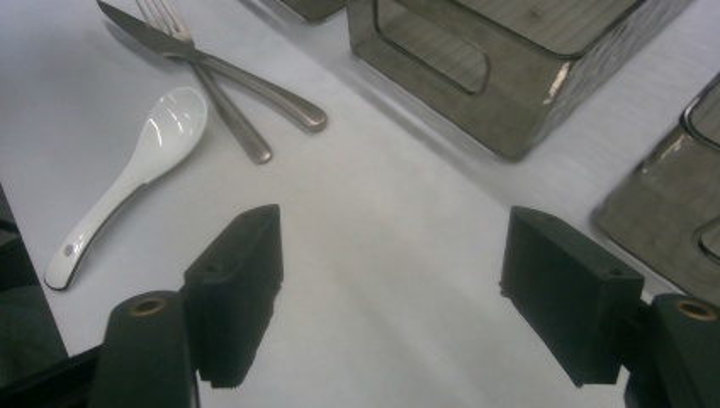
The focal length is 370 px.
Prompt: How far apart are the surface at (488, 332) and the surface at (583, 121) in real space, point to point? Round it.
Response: 6 inches

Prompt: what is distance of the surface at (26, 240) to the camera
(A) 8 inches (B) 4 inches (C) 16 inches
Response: A

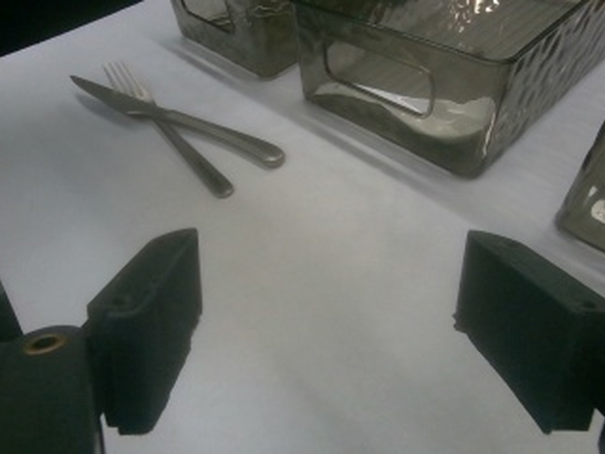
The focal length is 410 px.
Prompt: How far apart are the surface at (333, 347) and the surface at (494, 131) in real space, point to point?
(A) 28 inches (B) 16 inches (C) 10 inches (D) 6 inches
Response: D

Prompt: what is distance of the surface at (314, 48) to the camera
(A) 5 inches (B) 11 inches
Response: B

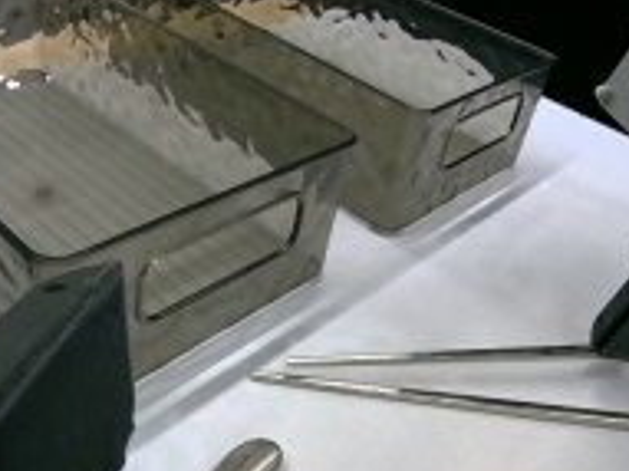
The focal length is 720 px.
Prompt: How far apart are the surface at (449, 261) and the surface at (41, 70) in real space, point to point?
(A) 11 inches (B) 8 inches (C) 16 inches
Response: A

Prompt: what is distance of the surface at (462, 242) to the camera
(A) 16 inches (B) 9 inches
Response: A

